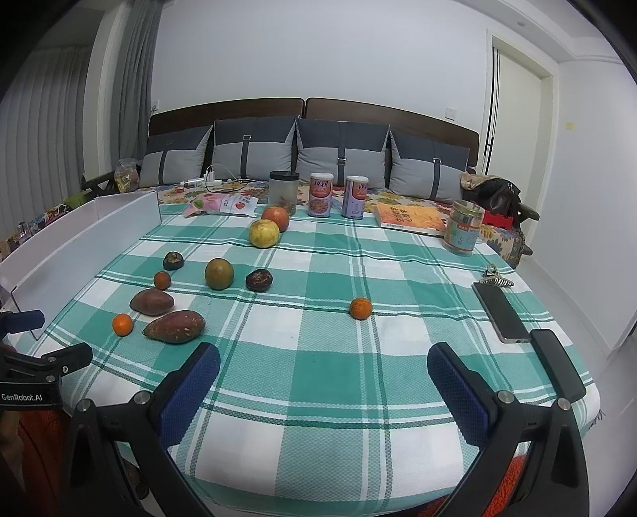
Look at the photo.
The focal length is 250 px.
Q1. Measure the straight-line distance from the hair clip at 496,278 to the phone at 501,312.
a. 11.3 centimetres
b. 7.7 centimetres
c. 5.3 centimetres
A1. a.

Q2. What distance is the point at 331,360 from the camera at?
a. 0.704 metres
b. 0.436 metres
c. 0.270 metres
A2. c.

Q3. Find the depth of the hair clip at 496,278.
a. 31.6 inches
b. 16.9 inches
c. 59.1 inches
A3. b.

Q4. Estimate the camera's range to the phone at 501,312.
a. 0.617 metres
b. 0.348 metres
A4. b.

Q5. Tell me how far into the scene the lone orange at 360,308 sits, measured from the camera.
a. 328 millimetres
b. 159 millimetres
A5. a.

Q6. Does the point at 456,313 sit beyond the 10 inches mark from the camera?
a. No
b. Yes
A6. b.

